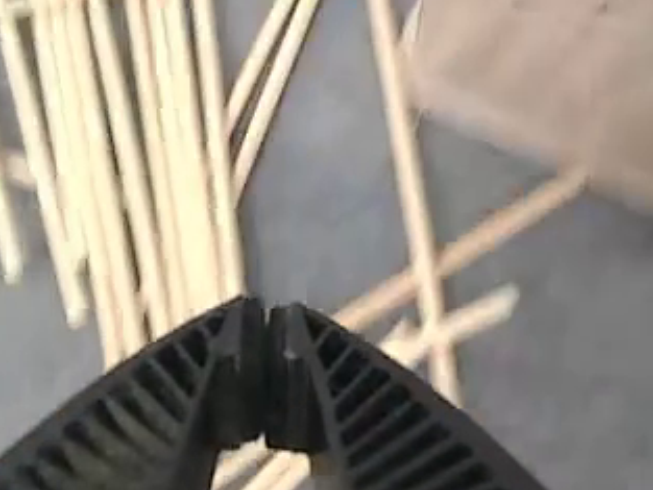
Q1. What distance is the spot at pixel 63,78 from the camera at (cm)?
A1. 31.4 centimeters

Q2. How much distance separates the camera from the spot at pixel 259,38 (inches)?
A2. 12.4 inches

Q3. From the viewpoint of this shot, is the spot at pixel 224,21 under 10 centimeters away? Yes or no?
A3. no

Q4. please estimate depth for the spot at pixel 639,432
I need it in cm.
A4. 30.0 centimeters

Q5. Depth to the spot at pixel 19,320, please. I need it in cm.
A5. 30.7 centimeters

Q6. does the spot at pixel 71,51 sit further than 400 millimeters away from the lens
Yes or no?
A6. no

